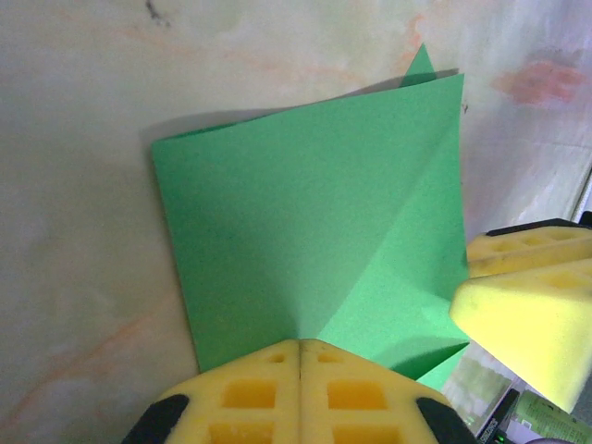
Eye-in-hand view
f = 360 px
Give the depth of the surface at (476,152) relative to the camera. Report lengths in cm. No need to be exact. 14cm.
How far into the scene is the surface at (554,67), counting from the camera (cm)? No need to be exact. 18cm.
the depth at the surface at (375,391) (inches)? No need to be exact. 3in.
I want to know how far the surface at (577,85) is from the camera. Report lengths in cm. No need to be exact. 22cm.
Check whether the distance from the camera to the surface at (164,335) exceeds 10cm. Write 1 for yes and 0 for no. 0
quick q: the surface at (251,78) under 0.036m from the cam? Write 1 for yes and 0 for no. 0
